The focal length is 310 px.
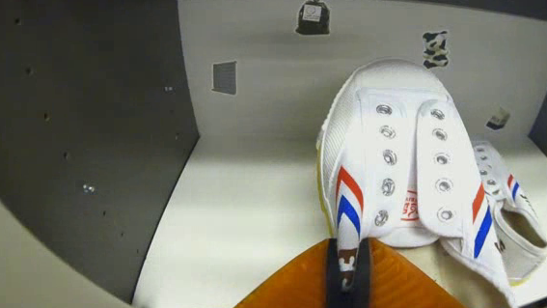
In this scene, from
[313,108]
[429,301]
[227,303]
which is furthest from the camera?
[313,108]

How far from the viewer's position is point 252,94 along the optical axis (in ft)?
1.205

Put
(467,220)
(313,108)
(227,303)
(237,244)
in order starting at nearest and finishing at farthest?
1. (467,220)
2. (227,303)
3. (237,244)
4. (313,108)

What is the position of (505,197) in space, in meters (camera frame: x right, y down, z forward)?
(0.209, 0.057, 0.225)

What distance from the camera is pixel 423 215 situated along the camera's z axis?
0.445ft

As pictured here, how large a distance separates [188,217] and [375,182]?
0.221m

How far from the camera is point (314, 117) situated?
1.261ft

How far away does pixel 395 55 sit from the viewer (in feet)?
1.025

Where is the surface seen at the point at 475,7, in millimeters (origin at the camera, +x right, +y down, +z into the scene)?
(221, -182, 251)

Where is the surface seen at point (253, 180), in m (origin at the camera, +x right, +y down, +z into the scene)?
(-0.024, 0.034, 0.353)

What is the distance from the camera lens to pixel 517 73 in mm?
299

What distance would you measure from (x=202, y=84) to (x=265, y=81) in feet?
0.262

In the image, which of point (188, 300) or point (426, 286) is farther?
point (188, 300)

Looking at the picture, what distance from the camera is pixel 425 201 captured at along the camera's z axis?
13.8 cm

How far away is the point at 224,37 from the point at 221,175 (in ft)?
0.582

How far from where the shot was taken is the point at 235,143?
40.7 centimetres

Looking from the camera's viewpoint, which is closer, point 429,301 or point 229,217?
point 429,301

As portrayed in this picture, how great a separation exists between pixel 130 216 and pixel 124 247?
0.032m

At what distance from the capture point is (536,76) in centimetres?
29.3

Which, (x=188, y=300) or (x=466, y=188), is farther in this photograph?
(x=188, y=300)

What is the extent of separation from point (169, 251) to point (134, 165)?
0.312ft

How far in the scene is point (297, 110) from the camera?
1.246ft

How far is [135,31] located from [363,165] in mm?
222
